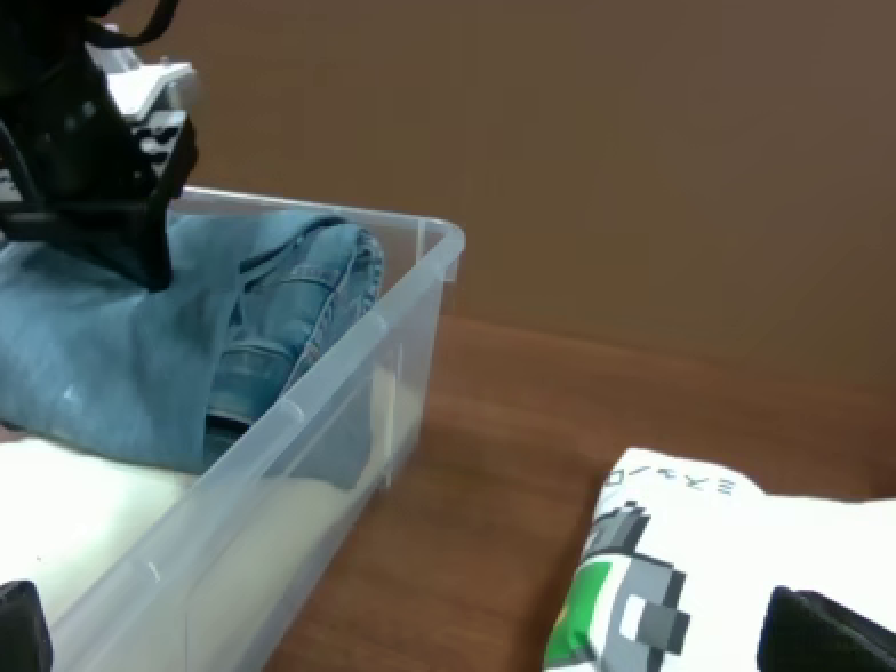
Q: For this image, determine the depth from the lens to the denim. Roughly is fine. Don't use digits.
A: thirty-six centimetres
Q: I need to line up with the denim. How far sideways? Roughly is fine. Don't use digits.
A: left fourteen centimetres
